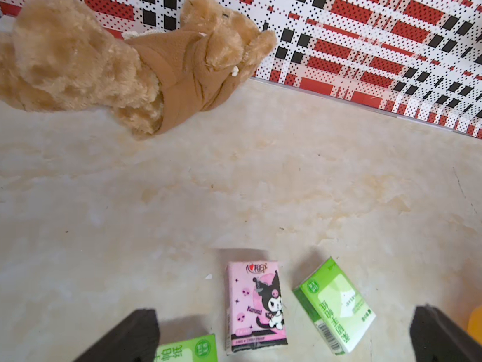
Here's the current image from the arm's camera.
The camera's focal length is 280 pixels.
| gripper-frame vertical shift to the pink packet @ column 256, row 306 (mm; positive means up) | -140 |
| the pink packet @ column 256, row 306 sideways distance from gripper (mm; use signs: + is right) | -24 |
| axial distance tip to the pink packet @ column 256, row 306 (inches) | 4 |
